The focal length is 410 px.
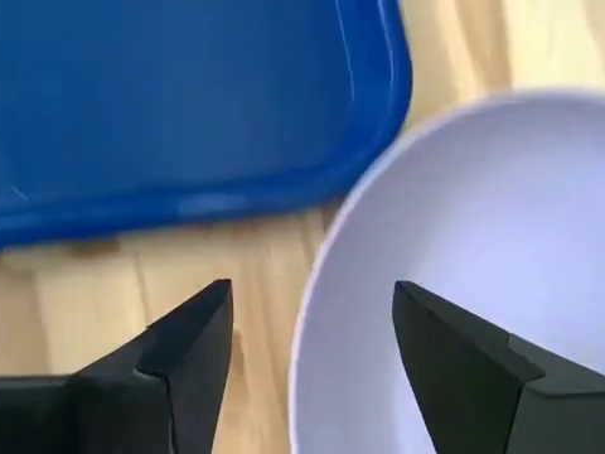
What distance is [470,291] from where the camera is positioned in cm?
19.7

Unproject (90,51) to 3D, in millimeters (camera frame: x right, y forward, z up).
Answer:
(-92, 172, 76)

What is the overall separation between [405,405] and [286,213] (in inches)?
3.95

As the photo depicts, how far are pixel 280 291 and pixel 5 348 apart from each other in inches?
4.37

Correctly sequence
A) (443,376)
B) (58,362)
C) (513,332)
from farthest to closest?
(513,332)
(58,362)
(443,376)

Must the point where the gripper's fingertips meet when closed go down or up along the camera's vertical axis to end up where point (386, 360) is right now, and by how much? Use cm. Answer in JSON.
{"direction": "down", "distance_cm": 3.9}

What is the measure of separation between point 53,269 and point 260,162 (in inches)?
3.77

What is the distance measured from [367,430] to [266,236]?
9.6 centimetres

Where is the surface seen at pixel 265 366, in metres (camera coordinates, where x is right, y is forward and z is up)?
(-0.016, 0.173, -0.059)

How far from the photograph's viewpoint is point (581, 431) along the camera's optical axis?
49mm

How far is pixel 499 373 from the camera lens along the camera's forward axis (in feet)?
0.21

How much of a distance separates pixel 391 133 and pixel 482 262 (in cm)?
7.8

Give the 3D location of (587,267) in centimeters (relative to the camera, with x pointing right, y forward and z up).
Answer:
(14.6, 21.3, -2.1)

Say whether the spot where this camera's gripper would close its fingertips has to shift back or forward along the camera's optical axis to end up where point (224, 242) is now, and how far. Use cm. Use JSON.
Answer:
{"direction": "forward", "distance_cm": 6.5}

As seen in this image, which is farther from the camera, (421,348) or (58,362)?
(58,362)

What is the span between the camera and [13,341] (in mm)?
154

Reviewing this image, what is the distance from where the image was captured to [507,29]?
22.4 centimetres

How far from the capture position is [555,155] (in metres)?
0.20

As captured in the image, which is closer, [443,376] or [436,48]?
[443,376]

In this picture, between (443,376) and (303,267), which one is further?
(303,267)

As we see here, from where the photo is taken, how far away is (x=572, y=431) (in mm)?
50

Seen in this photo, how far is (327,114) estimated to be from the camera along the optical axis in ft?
0.63

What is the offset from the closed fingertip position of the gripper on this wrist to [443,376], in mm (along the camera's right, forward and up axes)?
(22, -29, -9)

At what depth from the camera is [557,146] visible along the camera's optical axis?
7.70 inches

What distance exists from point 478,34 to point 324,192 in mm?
131

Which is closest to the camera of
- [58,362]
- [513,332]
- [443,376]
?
[443,376]

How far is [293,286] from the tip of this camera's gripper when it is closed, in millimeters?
72
